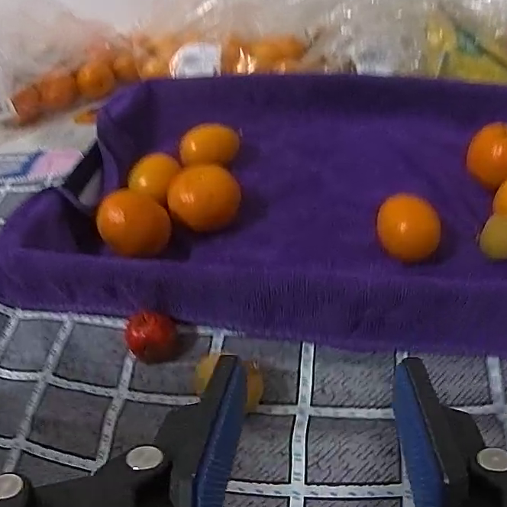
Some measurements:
Suppose the small orange at pixel column 410, row 228 was accidentally set down in the small red fruit at pixel column 151, row 338's spot. To return it, should it go right or left in this view?
A: right
B: left
-> A
Suppose the small red fruit at pixel column 151, row 338 gets bumped leftward in the photo. Does that move it toward the centre?
A: yes
B: no
-> B
